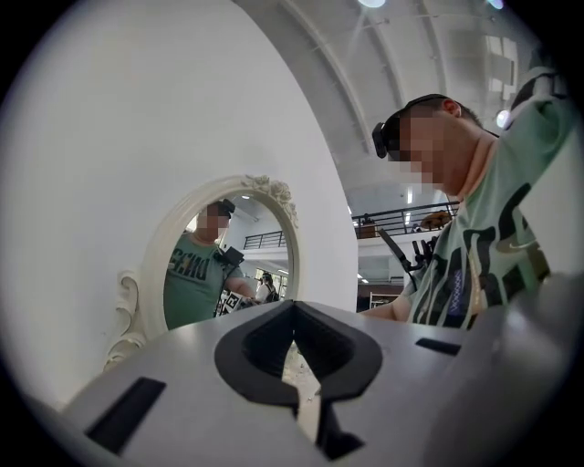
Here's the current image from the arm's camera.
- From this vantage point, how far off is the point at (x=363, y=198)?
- About 5.31 meters from the camera.
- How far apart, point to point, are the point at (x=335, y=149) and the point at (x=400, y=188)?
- I'd say 3.00 meters.
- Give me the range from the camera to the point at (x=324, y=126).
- It's 3.78 meters away.
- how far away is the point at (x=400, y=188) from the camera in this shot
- About 4.52 meters from the camera.
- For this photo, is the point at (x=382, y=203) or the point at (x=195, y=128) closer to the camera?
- Closer: the point at (x=195, y=128)
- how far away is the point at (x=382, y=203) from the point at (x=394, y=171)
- ~1.44 meters
